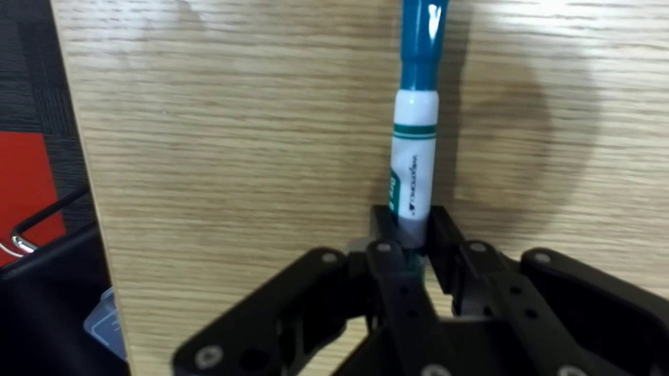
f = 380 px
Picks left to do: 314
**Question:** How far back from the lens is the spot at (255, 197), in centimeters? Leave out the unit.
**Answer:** 20

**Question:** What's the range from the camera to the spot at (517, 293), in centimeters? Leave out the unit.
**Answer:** 10

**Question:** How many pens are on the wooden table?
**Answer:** There is one pen.

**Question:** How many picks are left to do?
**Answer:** 314 picks

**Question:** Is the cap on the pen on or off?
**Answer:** On

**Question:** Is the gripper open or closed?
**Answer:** The gripper is closed around an object.

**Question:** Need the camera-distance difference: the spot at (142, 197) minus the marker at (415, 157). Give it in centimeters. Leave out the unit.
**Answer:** 5

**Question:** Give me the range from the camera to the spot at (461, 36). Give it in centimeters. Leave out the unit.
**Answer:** 16

